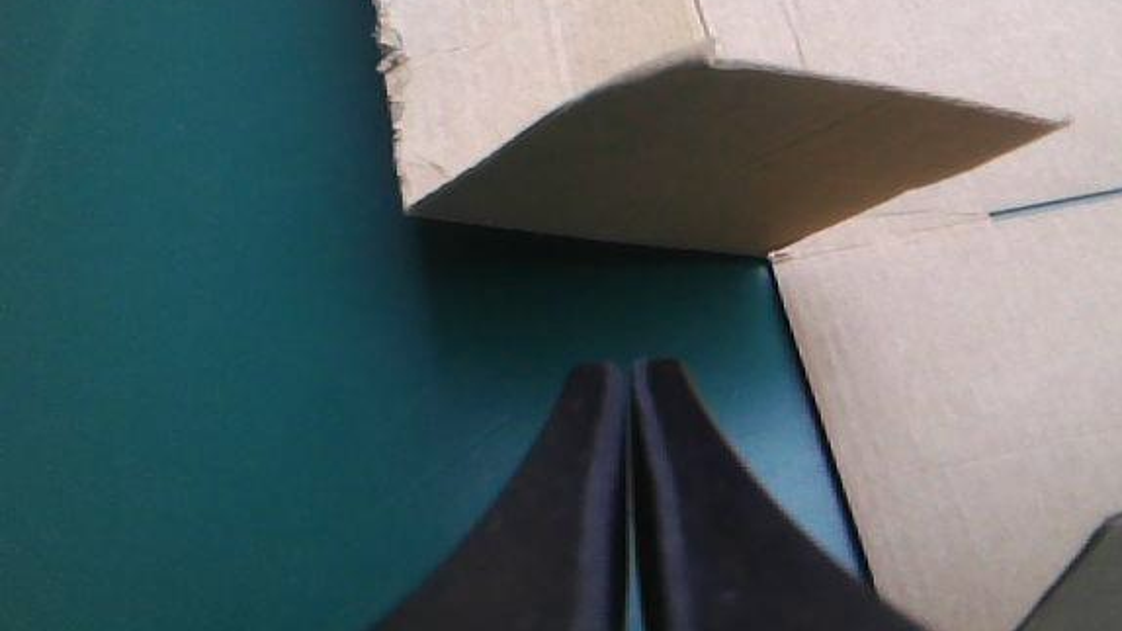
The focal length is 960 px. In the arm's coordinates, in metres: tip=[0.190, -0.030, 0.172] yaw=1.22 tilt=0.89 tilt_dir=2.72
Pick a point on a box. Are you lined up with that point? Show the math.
Box: at (718, 2)
Spot straight below the gripper: (591, 565)
Offset right in the picture ≈ 0.040 m
Offset up in the picture ≈ 0.156 m
Picture right, in the arm's axes = (cos(yaw), sin(yaw)) = (cos(1.22), sin(1.22)) = (0.344, 0.939)
Picture up, in the arm's axes = (-sin(yaw), cos(yaw)) = (-0.939, 0.344)
Move = offset right × picture right + offset up × picture up = 0.040 × (0.344, 0.939) + 0.156 × (-0.939, 0.344) = (-0.133, 0.091) m
Target = tip + move = (0.190, -0.030) + (-0.133, 0.091) = (0.057, 0.061) m
Distance to move = √((-0.133)² + 0.091²) = 0.161 m
Lined up (within 0.02 m)? 0.161 ≥ 0.02, so no
